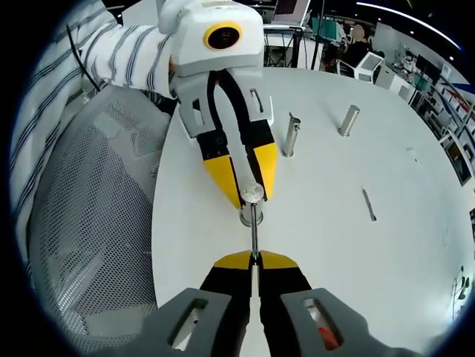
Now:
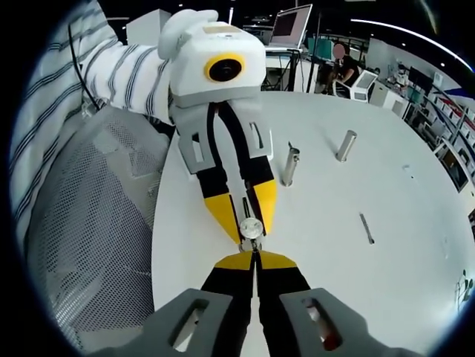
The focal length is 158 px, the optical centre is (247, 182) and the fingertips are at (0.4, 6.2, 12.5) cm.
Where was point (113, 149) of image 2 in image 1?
[115, 132]
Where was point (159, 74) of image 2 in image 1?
[160, 50]
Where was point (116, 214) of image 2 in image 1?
[117, 190]
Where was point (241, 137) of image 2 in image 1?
[241, 103]
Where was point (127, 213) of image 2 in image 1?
[128, 188]
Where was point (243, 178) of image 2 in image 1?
[244, 144]
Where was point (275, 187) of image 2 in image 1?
[276, 151]
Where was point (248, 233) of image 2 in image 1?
[248, 197]
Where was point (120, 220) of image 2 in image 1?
[121, 195]
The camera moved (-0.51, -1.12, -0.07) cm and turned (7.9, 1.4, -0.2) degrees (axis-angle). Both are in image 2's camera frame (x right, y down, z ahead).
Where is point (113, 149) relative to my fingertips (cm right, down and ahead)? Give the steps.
Same point in image 1: (115, 132)
Lens distortion: too large to triangulate
Depth ≈ 19.0 cm
Right of the camera ≈ -22.5 cm
Down from the camera ≈ -5.5 cm
From the fingertips = (right, down, depth) - fingertips = (-22.5, -5.5, 19.0) - (0.4, 6.2, 12.5) = (-22.9, -11.7, 6.5) cm
Between the fingers? no
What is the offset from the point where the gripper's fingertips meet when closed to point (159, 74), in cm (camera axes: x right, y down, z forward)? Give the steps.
Same point in image 1: (160, 50)
Lens distortion: too large to triangulate
Depth ≈ 14.0 cm
Right of the camera ≈ -11.0 cm
Down from the camera ≈ -13.5 cm
From the fingertips = (right, down, depth) - fingertips = (-11.0, -13.5, 14.0) - (0.4, 6.2, 12.5) = (-11.4, -19.7, 1.5) cm
Between the fingers? no
